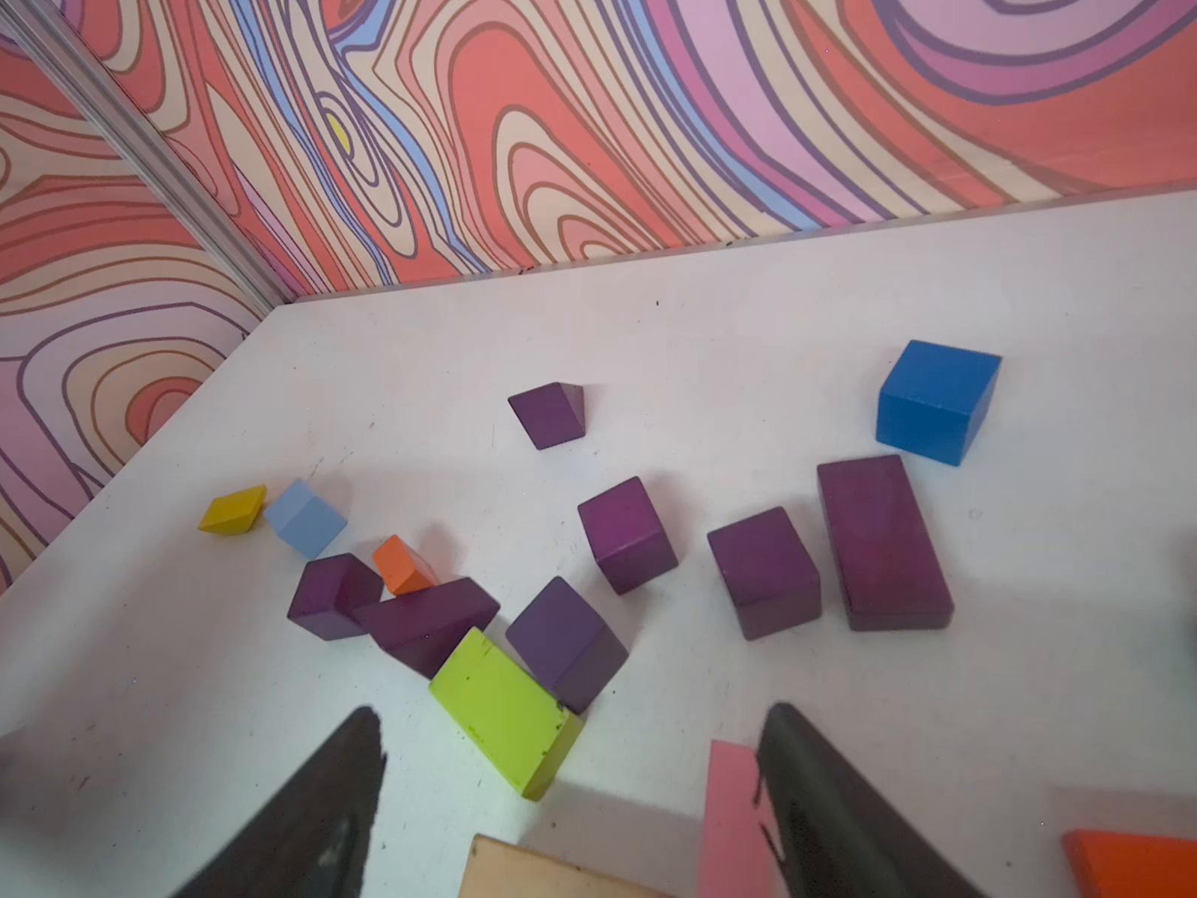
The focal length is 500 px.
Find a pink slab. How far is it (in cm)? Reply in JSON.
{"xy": [727, 816], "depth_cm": 13.8}
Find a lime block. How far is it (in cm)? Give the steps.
Position in the image: (501, 712)
Opposite edges: (443, 664), (560, 766)
Size in the image = √((560 − 443)² + (766 − 664)²) = 155 px
Physical size ≈ 6.3 cm
Depth = focal length × physical size / size in the image = 500 × 6.3 / 155 = 20.3 cm
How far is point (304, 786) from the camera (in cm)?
7.4
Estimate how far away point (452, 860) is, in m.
0.185
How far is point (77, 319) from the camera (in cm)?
53.1
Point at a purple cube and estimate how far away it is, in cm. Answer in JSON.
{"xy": [565, 637], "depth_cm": 18.7}
